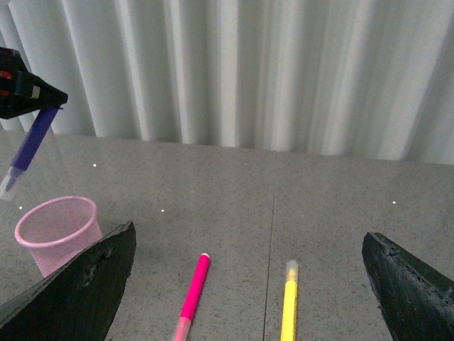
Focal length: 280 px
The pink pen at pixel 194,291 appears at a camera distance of 34.6 centimetres.
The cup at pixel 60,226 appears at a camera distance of 37.8 centimetres.
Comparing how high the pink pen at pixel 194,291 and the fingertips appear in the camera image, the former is lower.
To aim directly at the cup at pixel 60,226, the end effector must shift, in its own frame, down.
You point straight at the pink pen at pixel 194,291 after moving 4.8 centimetres left and 22.8 centimetres down.
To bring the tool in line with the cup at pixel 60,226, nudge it left.
